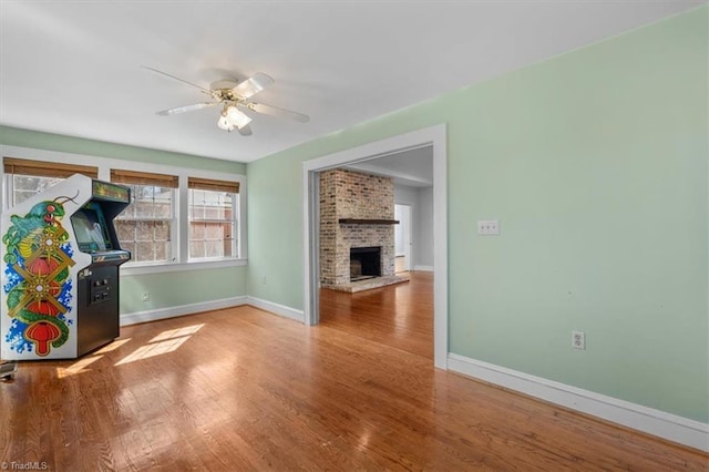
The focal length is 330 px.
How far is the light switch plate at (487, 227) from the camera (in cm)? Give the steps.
Opposite edges: (477, 227), (499, 227)
Physical size ≈ 17.8 cm
Size in the image = 499 - 477 = 22 px
Distance = focal length × physical size / size in the image = 330 × 17.8 / 22 = 267.0 cm
